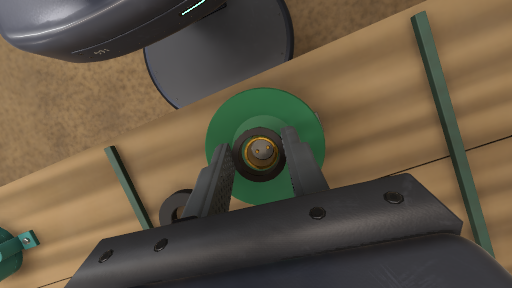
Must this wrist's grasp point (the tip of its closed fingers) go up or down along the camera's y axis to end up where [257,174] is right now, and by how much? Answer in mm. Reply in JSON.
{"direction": "down", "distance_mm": 21}

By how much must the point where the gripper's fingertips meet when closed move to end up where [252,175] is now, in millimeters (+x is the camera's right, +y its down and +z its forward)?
(-4, 22, -2)

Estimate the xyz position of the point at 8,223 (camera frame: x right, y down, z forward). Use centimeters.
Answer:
(-36.0, 11.6, 29.6)

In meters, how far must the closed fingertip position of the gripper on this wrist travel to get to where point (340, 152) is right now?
0.121

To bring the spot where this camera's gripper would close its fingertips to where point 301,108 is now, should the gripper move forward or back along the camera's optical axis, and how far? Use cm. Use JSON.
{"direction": "forward", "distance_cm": 2.7}

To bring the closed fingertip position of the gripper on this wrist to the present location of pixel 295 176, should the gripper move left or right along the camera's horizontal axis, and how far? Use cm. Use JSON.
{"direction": "right", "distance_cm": 1.8}

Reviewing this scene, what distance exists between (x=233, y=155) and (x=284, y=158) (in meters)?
0.038

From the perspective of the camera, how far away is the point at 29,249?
300 mm

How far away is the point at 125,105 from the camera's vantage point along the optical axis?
1096 millimetres

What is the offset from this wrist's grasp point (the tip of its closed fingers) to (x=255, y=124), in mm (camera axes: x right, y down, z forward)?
(-2, -21, 43)

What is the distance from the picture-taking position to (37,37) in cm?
19.9

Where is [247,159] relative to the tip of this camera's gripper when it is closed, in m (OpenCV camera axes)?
(-0.008, 0.012, 0.021)

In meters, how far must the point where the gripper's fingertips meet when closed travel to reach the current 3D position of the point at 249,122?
0.049

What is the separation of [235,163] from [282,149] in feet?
0.120

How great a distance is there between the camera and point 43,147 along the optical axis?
1189 millimetres

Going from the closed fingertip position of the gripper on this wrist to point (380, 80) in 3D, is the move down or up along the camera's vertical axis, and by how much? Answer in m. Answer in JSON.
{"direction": "up", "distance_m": 0.069}

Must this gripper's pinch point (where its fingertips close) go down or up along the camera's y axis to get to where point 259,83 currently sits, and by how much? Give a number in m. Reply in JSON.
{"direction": "up", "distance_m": 0.070}

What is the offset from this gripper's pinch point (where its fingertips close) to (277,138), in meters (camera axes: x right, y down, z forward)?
(0.015, -0.006, -0.008)

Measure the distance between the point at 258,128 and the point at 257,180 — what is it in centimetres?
3.9

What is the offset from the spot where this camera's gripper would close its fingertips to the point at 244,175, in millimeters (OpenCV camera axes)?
(-10, 22, -2)
